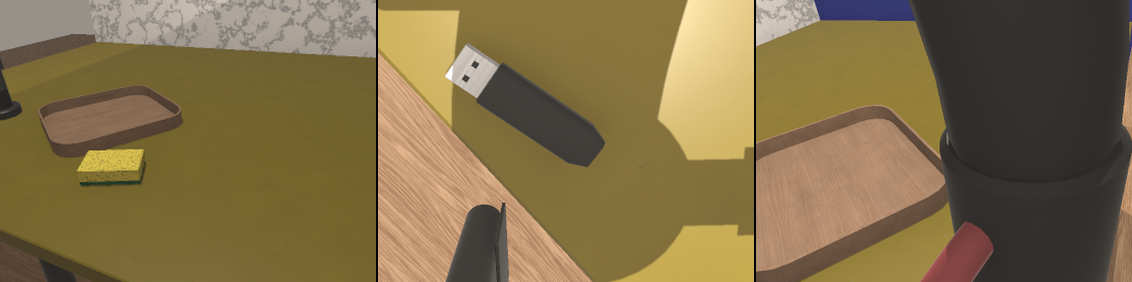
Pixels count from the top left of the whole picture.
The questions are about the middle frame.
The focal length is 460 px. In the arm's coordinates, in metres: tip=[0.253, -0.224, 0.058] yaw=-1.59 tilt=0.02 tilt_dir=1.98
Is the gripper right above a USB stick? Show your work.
USB stick: at (526, 107)
Where the gripper would land: (637, 193)
Gap right in the image ≈ -0.036 m
Gap up in the image ≈ 0.034 m
Image right, in the arm's axes = (cos(yaw), sin(yaw)) = (cos(-1.59), sin(-1.59)) = (-0.019, -1.000)
Image up, in the arm's axes = (-sin(yaw), cos(yaw)) = (1.000, -0.019)
Move = gap right · image right + gap up · image up = -0.036 · (-0.019, -1.000) + 0.034 · (1.000, -0.019) = (0.035, 0.035) m
Goal = tip + move = (0.253, -0.224) + (0.035, 0.035) = (0.288, -0.189) m
Distance to move = √(0.035² + 0.035²) = 0.049 m
Lined up (within 0.02 m)? 0.049 ≥ 0.02, so no
